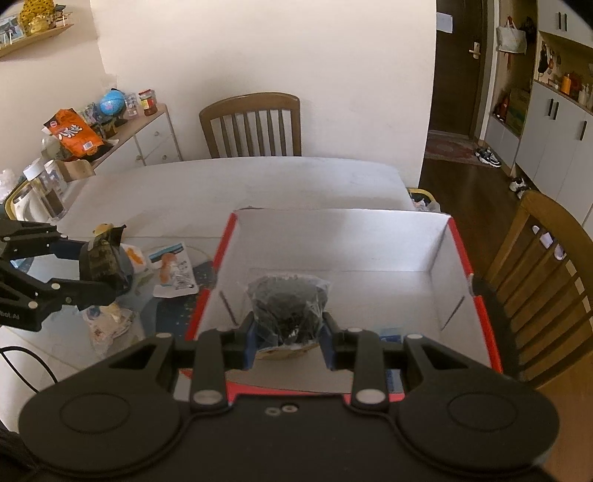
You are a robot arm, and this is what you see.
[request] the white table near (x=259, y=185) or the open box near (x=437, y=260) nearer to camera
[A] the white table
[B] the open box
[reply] B
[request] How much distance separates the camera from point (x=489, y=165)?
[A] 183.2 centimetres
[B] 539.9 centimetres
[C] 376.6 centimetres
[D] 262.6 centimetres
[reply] A
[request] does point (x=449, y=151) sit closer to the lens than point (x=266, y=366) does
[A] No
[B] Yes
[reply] A
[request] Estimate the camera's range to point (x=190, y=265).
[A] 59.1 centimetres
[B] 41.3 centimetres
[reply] B
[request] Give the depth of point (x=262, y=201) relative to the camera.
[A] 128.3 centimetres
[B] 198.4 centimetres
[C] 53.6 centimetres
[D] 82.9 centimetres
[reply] C
